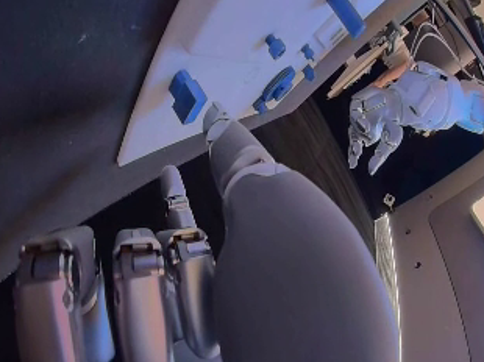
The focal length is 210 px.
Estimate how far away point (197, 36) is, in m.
0.096
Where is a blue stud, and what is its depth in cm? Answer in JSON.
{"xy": [275, 46], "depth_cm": 14.0}
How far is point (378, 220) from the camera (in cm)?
238.2
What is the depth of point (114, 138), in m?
0.149
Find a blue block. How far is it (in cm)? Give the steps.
Pixel: (189, 99)
Opposite edges: (173, 109), (198, 84)
Size in the image = sqrt((198 - 173)**2 + (109 - 84)**2) = 35 px
Actual size ~ 2.3 cm
Depth = focal length * actual size / size in the image = 210 * 2.3 / 35 = 13.8 cm
